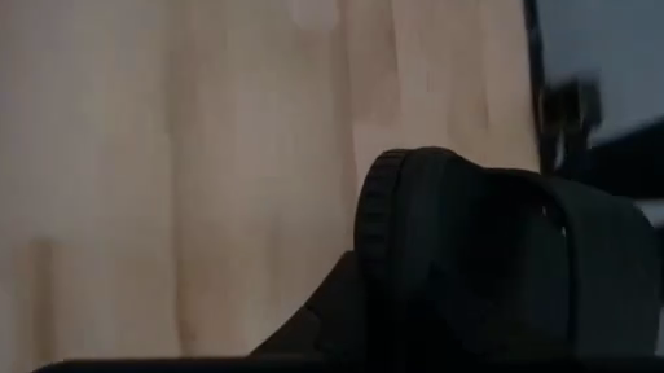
Operator: Where along the depth axis is the spot at pixel x=79, y=245, counting from the camera?
a. 12.2 centimetres b. 25.9 centimetres c. 5.8 centimetres d. 55.0 centimetres
Robot: b. 25.9 centimetres
Operator: Say the depth of the spot at pixel x=277, y=235.
a. 87.9 centimetres b. 51.5 centimetres c. 17.7 centimetres d. 30.2 centimetres
Robot: d. 30.2 centimetres
Operator: How far is the spot at pixel x=277, y=235 from the spot at pixel x=43, y=51?
a. 67.2 centimetres b. 18.6 centimetres c. 43.8 centimetres d. 28.6 centimetres
Robot: b. 18.6 centimetres
Operator: What's the depth to the spot at pixel x=88, y=93?
a. 27.2 centimetres b. 13.7 centimetres
Robot: a. 27.2 centimetres
Operator: How much distance separates the camera from the spot at pixel x=43, y=51?
a. 41.0 centimetres b. 26.6 centimetres
Robot: b. 26.6 centimetres
Operator: Where along the depth axis is the spot at pixel x=330, y=226, counting from the camera?
a. 31.7 centimetres b. 59.4 centimetres
Robot: a. 31.7 centimetres
